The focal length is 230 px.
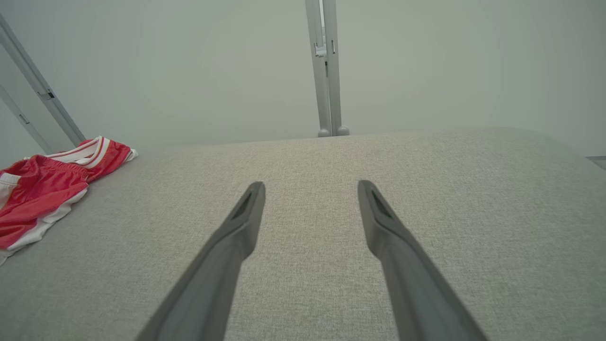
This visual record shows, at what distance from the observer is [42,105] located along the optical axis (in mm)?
771

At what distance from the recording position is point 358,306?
0.194m

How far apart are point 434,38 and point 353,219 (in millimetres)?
569

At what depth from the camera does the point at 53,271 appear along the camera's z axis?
26.4 centimetres

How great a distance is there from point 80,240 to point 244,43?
57.2cm

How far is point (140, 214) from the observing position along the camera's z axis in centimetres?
32.1

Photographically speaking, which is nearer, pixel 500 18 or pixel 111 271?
pixel 111 271

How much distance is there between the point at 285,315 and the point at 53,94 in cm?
112.0

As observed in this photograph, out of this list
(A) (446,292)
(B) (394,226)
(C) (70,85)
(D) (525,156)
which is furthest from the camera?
(C) (70,85)

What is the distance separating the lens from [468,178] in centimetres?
29.6

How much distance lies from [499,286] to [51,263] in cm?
48.9

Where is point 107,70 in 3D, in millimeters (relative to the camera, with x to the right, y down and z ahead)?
(-622, -316, 717)

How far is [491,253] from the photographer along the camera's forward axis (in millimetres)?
211

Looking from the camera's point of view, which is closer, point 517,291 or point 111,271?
point 517,291

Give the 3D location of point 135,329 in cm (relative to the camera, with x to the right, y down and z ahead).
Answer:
(-14.8, 14.3, 19.9)

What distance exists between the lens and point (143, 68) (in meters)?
0.704

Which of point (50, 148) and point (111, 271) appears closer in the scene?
point (111, 271)

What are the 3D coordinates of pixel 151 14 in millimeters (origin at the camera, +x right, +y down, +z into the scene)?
(-414, -426, 618)

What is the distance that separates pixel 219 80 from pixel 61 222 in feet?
1.691

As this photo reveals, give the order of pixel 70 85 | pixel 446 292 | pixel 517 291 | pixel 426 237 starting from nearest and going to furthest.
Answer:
1. pixel 446 292
2. pixel 517 291
3. pixel 426 237
4. pixel 70 85

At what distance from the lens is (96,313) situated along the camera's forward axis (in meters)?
0.217

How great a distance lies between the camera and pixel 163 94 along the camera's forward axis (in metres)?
0.743

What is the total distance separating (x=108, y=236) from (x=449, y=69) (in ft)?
2.630
